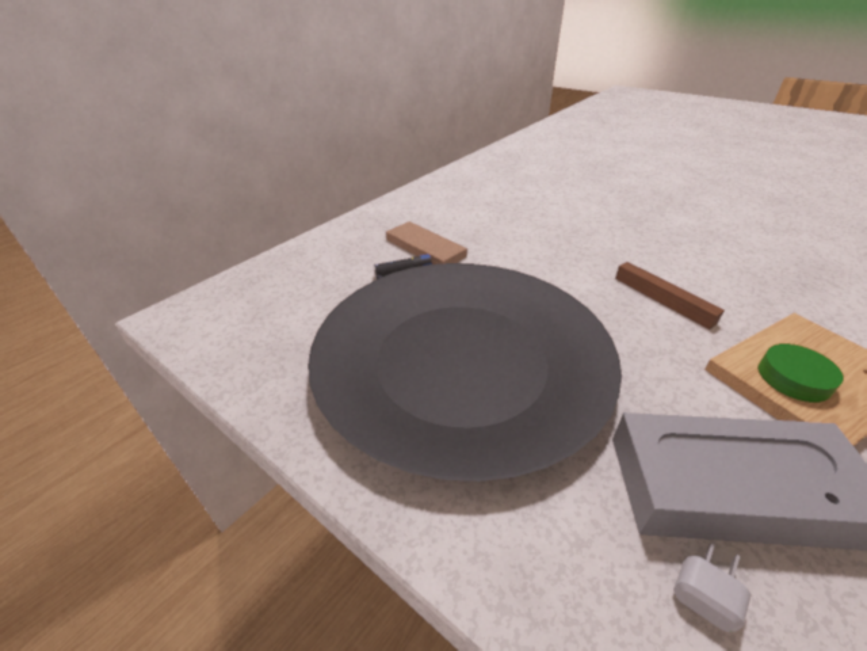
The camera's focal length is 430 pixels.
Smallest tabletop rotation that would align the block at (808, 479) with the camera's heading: 85 deg
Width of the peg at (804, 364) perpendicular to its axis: 2.0 inches
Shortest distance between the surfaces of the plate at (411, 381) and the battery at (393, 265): 0.8 inches
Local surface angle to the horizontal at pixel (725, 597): 1 deg
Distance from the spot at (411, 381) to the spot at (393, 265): 6.6 inches
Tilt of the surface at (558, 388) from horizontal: 17 deg
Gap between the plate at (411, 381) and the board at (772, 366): 3.2 inches
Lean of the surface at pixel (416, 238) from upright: 89 deg
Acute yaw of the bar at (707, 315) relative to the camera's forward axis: 34 deg
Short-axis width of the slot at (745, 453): 1.0 inches
